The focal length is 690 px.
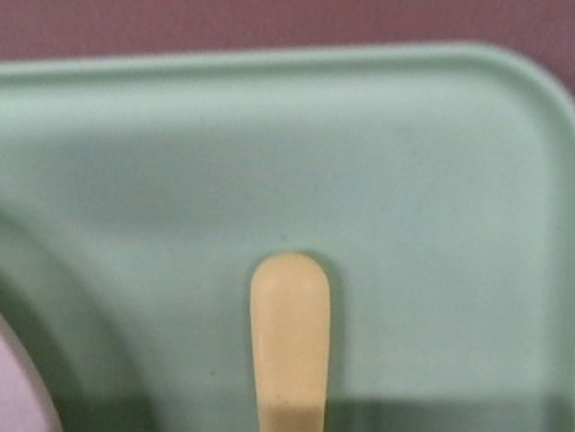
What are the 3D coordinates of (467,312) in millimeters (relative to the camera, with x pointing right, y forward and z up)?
(49, 184, -26)

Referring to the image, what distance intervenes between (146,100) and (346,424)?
0.353ft

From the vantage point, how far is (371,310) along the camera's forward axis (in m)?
0.189

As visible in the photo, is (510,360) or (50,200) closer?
(510,360)

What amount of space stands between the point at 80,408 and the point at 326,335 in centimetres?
8.1

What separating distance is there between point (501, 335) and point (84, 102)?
0.437 feet

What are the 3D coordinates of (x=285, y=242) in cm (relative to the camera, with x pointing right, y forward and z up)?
(0.0, 19.2, -0.8)

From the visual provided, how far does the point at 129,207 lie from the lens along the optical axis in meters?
0.201

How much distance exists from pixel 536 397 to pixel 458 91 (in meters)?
0.085

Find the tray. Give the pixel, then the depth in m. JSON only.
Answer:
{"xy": [467, 203], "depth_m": 0.180}

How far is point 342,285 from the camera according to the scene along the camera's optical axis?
7.49 inches

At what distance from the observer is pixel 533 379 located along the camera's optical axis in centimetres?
18.2

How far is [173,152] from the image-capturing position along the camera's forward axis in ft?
0.643

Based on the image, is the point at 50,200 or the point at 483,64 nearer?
the point at 483,64

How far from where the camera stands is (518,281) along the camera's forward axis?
180 millimetres

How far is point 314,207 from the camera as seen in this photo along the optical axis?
18.9 cm

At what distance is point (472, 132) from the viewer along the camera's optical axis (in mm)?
178
